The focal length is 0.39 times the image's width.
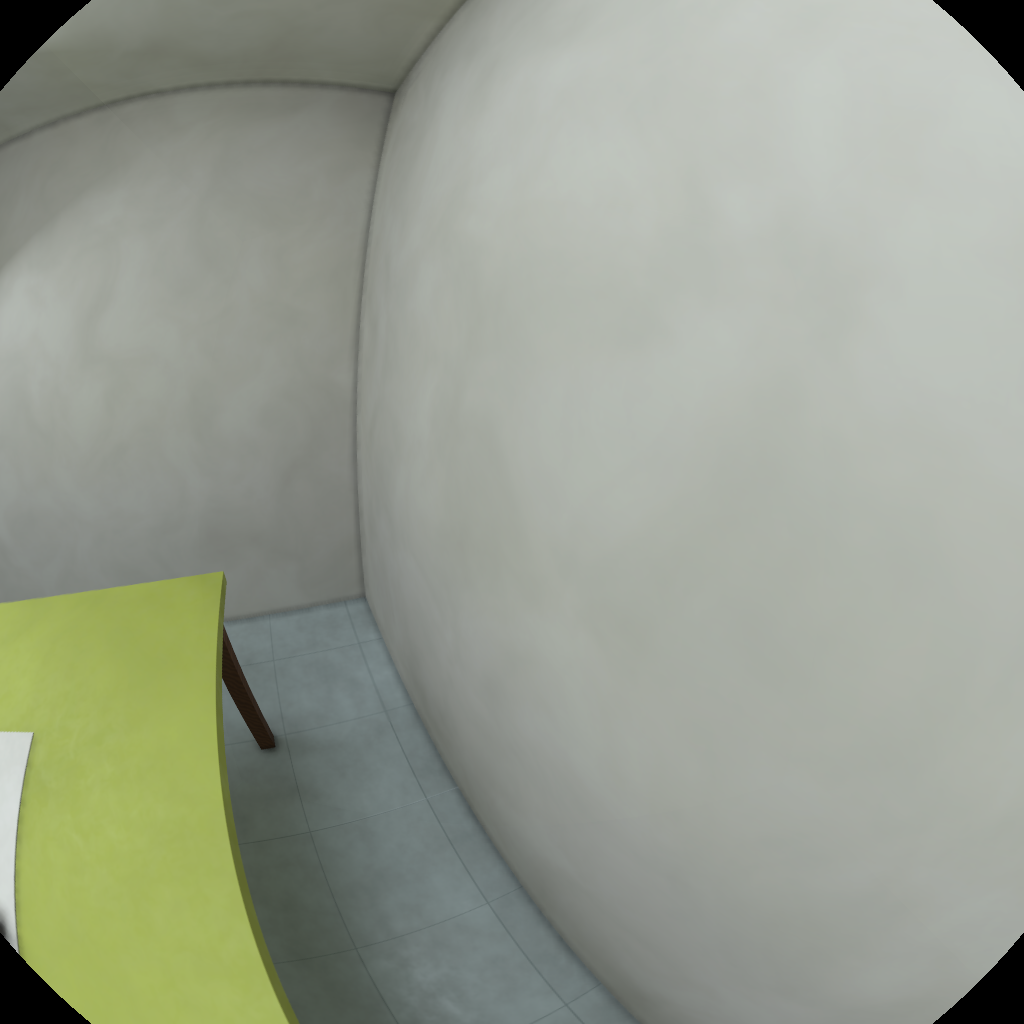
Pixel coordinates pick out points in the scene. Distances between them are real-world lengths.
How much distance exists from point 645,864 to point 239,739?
4.774 ft

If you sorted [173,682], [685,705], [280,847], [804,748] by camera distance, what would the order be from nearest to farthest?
[804,748]
[685,705]
[173,682]
[280,847]

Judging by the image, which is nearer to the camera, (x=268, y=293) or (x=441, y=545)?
(x=441, y=545)

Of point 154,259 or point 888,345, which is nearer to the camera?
point 888,345

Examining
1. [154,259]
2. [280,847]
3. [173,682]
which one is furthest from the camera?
[154,259]

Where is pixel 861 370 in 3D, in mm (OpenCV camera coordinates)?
(234, -95, 183)

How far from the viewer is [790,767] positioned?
0.24 m

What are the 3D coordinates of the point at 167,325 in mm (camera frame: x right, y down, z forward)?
(-1323, -716, 1007)

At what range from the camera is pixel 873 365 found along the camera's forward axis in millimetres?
174

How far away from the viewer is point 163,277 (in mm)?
911

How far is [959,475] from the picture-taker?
0.435ft

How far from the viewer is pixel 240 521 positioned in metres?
1.50

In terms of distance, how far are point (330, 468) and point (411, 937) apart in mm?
1795

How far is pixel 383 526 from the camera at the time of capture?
1.37 metres

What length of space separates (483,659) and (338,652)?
118.8cm

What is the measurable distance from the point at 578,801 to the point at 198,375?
5.907 feet

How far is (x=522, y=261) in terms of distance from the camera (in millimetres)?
484

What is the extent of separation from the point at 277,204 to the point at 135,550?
159.8 centimetres

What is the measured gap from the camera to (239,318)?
3.839ft

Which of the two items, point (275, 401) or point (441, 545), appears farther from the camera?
point (275, 401)

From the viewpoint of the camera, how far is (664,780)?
1.234 ft

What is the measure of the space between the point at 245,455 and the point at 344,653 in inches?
38.54

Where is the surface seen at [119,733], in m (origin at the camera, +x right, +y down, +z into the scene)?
(-0.738, 0.416, 0.401)
